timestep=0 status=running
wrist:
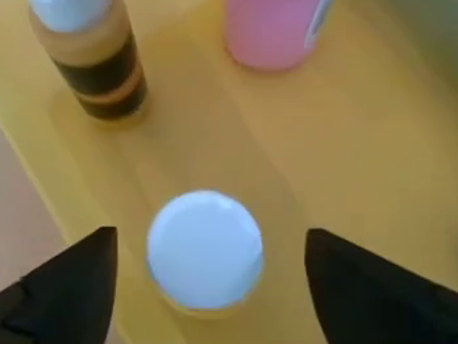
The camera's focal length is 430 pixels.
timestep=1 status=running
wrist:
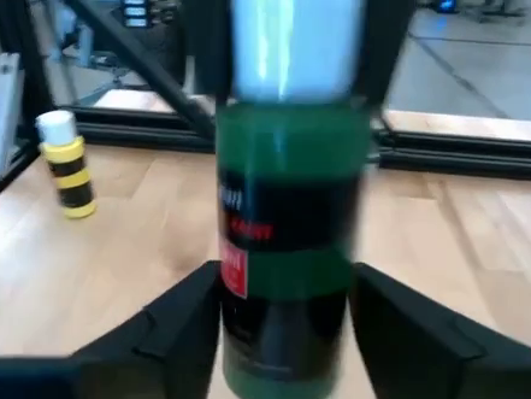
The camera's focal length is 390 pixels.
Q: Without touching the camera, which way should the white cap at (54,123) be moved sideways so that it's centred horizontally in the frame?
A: Right
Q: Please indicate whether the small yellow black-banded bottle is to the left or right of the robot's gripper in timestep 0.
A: Left
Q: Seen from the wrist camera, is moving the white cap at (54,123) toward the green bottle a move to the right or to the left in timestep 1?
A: Right
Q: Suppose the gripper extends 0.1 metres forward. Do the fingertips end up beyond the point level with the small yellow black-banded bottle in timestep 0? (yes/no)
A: Yes
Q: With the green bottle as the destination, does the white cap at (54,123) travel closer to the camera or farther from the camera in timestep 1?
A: Closer
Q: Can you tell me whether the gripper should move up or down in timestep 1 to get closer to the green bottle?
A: Up
